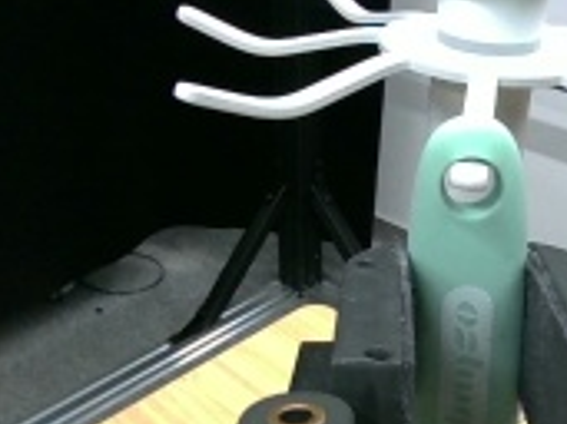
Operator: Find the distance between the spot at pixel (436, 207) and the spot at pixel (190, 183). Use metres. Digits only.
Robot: 1.76
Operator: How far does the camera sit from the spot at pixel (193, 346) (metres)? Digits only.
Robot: 1.67
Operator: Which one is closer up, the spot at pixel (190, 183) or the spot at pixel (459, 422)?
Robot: spot at pixel (459, 422)
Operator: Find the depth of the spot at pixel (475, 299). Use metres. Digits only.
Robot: 0.10
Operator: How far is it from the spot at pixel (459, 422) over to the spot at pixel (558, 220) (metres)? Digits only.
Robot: 1.59
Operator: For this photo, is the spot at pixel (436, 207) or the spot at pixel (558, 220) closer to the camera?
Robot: spot at pixel (436, 207)
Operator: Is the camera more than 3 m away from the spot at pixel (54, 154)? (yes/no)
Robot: No.
